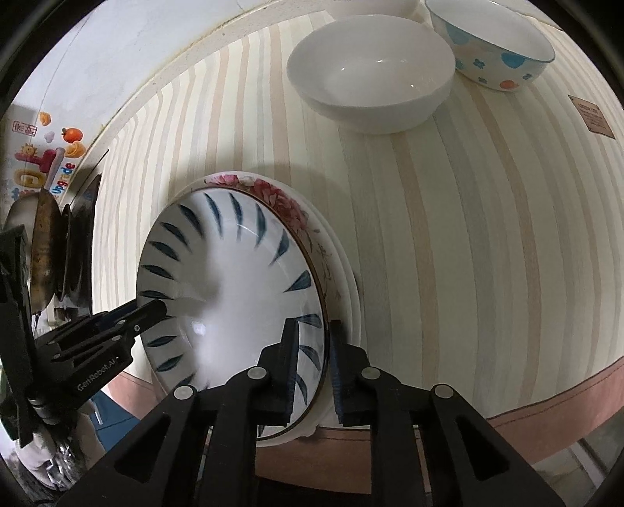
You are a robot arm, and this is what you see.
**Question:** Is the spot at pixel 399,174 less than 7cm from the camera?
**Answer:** Nope

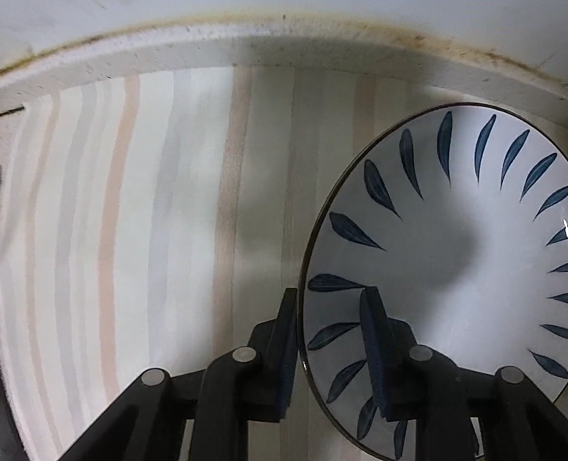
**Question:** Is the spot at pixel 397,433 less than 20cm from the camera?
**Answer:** Yep

